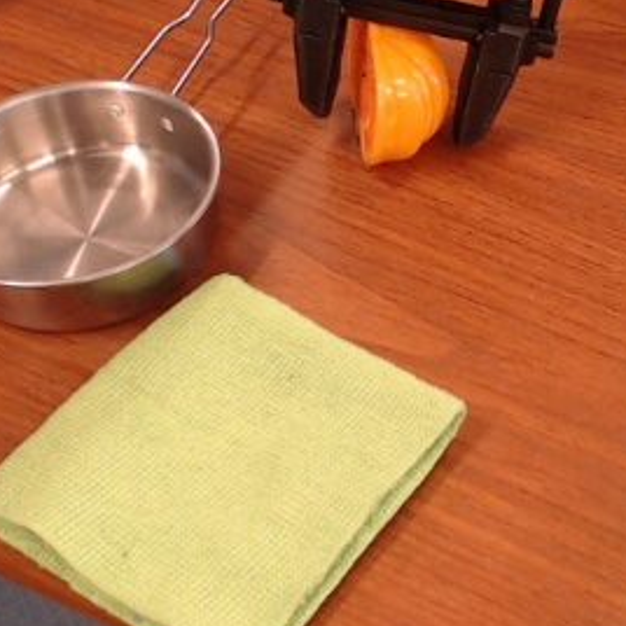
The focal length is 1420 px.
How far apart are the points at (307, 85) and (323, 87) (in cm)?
0.6
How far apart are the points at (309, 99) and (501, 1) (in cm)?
7.6
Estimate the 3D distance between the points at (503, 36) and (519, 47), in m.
0.007
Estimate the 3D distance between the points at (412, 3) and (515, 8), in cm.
3.5
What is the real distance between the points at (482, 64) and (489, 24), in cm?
1.4
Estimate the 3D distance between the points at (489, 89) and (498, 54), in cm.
1.4
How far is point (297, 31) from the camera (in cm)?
48.4
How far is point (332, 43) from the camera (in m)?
0.485
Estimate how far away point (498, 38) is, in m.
0.483
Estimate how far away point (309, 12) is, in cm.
47.9
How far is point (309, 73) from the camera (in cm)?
49.3
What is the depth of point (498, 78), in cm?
49.2
